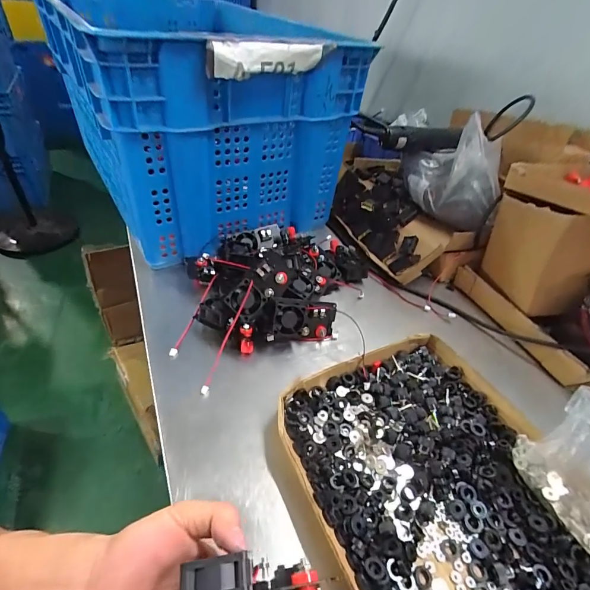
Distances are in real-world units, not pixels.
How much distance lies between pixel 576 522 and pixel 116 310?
42.25 inches

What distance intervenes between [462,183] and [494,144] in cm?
8.4

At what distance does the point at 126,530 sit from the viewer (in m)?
0.236

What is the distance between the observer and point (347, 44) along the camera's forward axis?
431 mm

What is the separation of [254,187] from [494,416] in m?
0.444

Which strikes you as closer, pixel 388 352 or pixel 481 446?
pixel 481 446

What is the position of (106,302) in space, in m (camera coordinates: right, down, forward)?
(-0.551, 0.022, 1.023)

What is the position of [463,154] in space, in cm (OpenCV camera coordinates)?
(25.3, -21.1, 52.4)

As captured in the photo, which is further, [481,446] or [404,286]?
[404,286]

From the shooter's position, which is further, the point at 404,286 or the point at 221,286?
the point at 404,286

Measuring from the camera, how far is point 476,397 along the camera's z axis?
1.349 ft

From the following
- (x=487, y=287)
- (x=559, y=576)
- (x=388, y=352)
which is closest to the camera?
(x=559, y=576)

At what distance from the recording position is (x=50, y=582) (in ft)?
0.744

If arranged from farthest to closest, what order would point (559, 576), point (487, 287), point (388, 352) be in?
point (487, 287), point (388, 352), point (559, 576)

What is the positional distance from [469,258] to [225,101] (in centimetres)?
44.4

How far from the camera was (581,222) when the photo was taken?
42.7cm

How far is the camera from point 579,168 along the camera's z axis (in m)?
0.555

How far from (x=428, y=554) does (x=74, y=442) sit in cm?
116.6

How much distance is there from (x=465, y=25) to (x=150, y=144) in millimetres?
878

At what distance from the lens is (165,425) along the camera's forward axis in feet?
1.263

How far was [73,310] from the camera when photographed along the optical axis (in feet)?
5.100

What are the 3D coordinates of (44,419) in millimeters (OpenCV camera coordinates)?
(-839, 418, 1171)

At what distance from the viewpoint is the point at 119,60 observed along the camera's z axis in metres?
0.352
